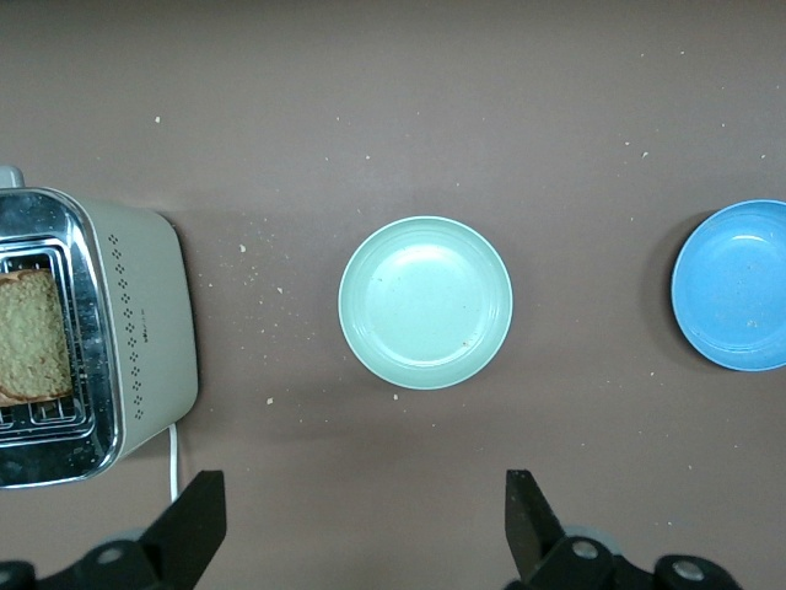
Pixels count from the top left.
### If the robot was trying to centre the toaster, did its aim overshoot to the left? Return JSON.
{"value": "no"}

### Does a leftward nudge carry the toaster away from the centre or toward the centre of the image? Return JSON.
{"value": "away from the centre"}

